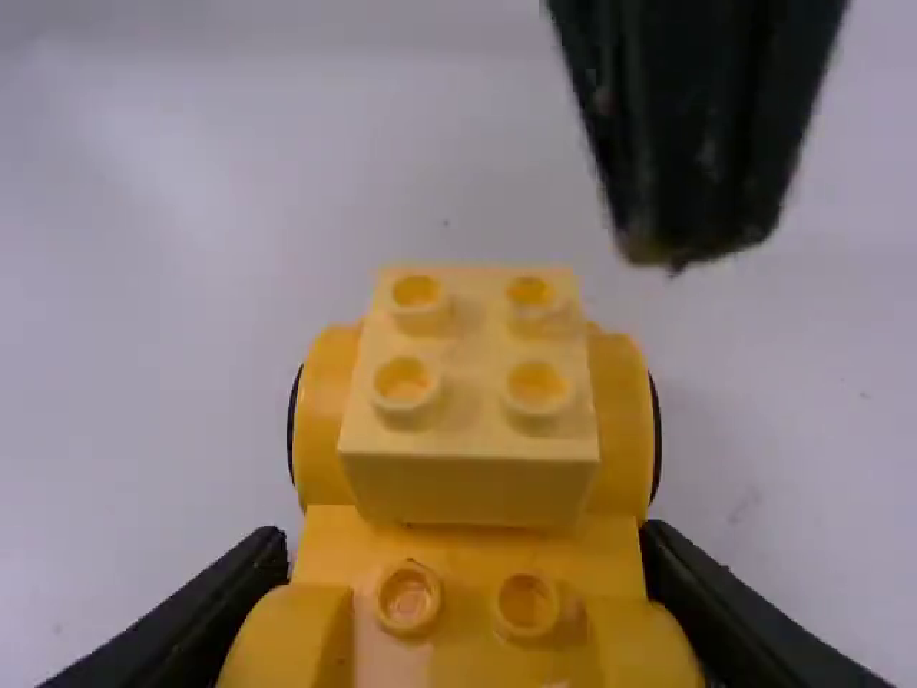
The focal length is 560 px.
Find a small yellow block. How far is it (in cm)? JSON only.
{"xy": [469, 423], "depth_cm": 7.1}
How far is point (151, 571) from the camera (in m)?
0.105
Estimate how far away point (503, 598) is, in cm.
7.5
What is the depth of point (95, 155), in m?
0.192
